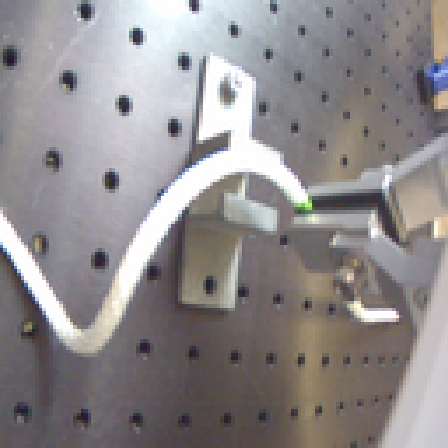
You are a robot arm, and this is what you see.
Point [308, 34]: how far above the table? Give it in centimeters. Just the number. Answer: 0.0
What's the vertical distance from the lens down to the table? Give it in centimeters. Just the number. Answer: 14.3
